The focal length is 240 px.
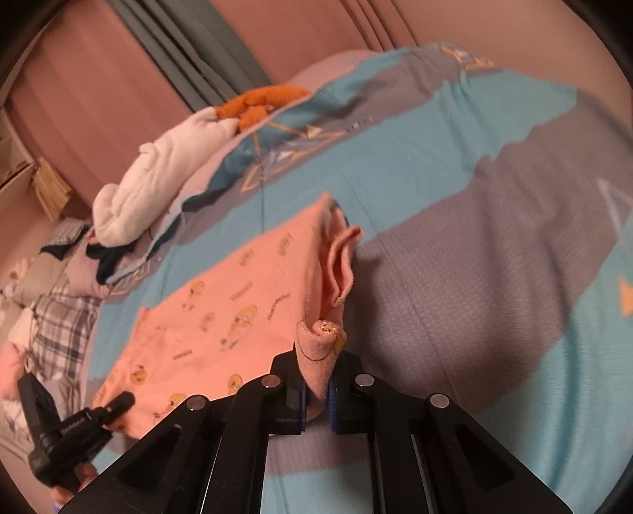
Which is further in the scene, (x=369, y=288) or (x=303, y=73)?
(x=303, y=73)

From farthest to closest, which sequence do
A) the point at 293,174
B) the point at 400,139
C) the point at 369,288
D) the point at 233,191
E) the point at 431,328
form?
the point at 233,191 > the point at 293,174 > the point at 400,139 > the point at 369,288 > the point at 431,328

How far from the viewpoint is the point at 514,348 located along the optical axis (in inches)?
3.88

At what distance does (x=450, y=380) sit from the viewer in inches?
4.67

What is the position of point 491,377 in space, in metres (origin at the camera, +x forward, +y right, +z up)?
(0.102, 0.099, -0.060)

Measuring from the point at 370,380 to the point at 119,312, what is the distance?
71.8 centimetres

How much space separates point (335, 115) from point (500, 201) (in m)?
0.442

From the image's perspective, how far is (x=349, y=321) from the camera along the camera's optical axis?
18.0 centimetres

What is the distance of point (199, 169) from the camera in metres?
0.558

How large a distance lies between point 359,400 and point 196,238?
483 mm

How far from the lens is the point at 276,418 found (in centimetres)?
6.8

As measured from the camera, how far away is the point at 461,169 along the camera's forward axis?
0.208 metres

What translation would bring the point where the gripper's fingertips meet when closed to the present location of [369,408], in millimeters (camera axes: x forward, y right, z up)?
(-59, 17, -9)

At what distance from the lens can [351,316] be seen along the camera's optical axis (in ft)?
0.599

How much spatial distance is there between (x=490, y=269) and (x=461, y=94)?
0.352 meters

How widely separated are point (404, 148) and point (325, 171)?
12.3 cm

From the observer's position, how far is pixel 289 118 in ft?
1.508

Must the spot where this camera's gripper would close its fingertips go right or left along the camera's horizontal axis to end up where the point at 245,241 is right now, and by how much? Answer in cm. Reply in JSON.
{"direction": "left", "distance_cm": 10.4}

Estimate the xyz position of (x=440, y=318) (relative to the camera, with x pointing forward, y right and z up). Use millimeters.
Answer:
(145, 82, -31)

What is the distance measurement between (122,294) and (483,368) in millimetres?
846

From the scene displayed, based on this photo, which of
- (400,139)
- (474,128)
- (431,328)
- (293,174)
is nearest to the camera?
(431,328)

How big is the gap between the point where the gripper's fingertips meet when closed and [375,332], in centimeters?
5.5

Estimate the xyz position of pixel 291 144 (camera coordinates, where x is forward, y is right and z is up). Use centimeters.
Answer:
(50.0, -5.5, 28.8)

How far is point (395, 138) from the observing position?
1.019ft

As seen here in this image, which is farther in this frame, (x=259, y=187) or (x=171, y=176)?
(x=171, y=176)

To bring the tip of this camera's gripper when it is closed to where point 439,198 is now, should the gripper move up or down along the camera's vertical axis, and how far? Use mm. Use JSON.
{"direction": "up", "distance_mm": 106}
